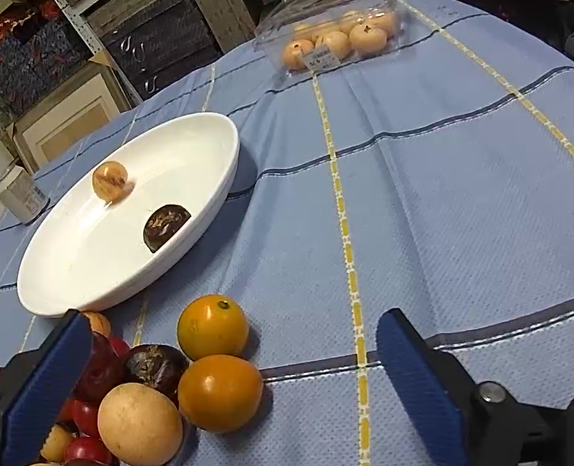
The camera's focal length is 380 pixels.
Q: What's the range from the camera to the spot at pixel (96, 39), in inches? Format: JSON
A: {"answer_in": 47.7}
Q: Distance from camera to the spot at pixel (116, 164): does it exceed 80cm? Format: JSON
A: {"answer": false}
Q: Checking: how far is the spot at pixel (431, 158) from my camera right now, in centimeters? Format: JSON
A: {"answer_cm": 23.9}
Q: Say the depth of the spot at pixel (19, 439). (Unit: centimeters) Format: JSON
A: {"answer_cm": 5.8}
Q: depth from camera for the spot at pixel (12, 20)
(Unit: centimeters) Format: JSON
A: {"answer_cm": 119.3}
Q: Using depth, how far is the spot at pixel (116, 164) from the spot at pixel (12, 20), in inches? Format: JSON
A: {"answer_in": 63.5}
